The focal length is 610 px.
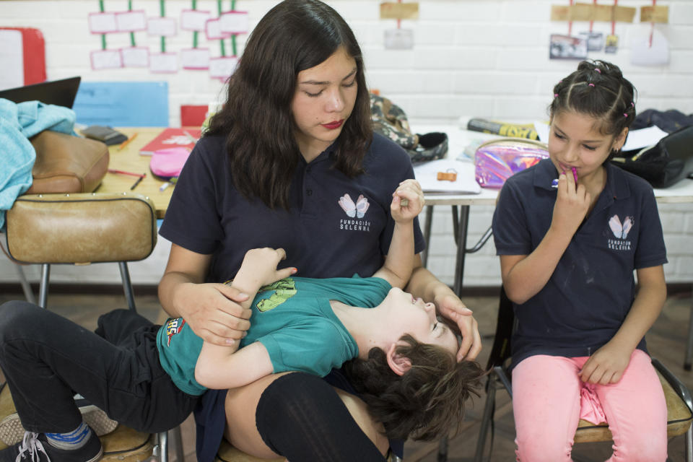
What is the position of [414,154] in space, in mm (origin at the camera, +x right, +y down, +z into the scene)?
(233, -262, 2076)

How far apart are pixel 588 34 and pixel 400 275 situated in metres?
1.96

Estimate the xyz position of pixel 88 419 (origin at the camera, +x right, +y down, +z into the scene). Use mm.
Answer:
(-561, 410, 1322)

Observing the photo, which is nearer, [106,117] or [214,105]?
[214,105]

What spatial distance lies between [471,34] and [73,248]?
2.07 m

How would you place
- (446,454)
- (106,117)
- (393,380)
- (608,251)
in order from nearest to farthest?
1. (393,380)
2. (608,251)
3. (446,454)
4. (106,117)

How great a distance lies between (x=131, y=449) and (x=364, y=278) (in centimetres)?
65

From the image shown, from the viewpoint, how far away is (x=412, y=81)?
9.59 ft

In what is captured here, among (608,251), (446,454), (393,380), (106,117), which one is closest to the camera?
(393,380)

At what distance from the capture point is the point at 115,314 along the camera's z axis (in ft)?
5.25

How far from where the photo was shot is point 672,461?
200cm

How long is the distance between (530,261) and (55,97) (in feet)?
5.23

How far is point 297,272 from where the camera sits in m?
1.48

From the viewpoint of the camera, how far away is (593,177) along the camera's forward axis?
5.32ft

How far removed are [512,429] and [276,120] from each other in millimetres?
1520

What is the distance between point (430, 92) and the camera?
2.95 meters

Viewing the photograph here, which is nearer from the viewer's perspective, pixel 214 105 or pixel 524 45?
pixel 214 105

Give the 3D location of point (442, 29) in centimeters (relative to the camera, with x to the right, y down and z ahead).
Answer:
(45, -94, 284)

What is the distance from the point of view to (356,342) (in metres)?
1.32

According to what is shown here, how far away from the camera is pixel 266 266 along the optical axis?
129 centimetres

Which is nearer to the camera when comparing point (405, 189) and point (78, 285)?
point (405, 189)

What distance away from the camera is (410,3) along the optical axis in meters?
2.78

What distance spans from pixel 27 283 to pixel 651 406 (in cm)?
232
